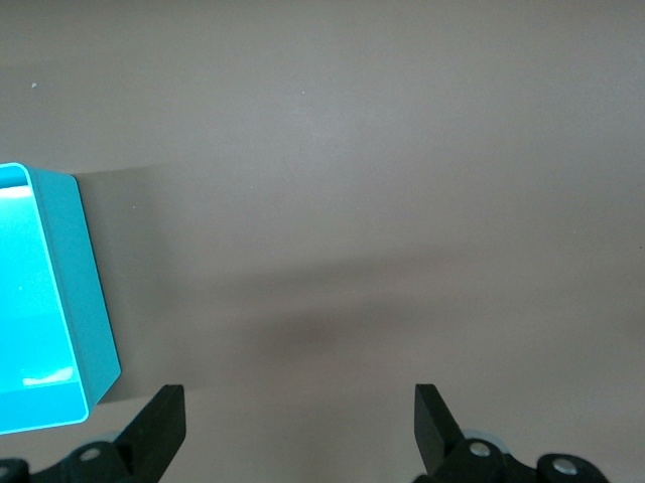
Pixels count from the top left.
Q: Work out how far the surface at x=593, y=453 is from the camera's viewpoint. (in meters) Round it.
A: Close to 0.61m.
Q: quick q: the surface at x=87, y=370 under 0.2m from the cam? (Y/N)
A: N
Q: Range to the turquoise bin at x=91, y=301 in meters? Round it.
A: Around 0.53m.
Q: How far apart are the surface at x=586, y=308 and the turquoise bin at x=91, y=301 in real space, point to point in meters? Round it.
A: Around 0.71m.
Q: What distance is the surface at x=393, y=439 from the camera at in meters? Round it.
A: Around 0.61m.
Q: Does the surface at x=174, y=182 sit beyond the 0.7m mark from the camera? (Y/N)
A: N
